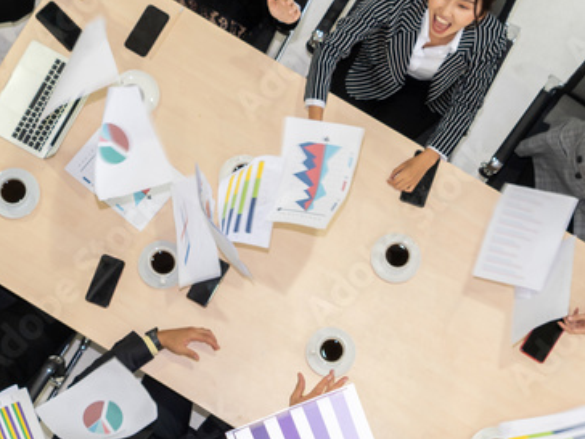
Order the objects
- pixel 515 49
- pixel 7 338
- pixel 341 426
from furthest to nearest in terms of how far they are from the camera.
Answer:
pixel 515 49, pixel 7 338, pixel 341 426

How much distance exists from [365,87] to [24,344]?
1.22 m

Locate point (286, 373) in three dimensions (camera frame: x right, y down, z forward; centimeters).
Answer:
(-2, 40, 247)

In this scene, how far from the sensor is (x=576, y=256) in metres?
2.59

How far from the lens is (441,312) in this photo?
8.25 ft

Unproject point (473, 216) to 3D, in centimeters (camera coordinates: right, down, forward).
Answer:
(46, -1, 256)

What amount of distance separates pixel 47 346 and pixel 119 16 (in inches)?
37.0

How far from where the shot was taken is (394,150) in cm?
258

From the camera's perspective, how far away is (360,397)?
2.46 m

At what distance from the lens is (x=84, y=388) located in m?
2.35

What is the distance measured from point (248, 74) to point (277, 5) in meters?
0.23

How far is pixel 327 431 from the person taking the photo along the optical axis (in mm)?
2233

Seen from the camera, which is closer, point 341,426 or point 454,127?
point 341,426

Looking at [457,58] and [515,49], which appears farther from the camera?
[515,49]

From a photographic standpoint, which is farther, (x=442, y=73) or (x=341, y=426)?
(x=442, y=73)

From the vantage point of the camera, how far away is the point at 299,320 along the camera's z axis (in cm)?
248

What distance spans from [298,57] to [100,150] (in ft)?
3.90

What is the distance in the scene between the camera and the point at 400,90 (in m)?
2.87

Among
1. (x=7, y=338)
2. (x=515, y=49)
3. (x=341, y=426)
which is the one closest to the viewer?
(x=341, y=426)

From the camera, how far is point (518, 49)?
11.3 ft

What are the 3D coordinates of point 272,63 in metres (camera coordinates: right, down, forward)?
(-0.06, -0.41, 2.58)

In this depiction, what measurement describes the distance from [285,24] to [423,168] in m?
0.67

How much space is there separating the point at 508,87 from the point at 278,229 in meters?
1.27
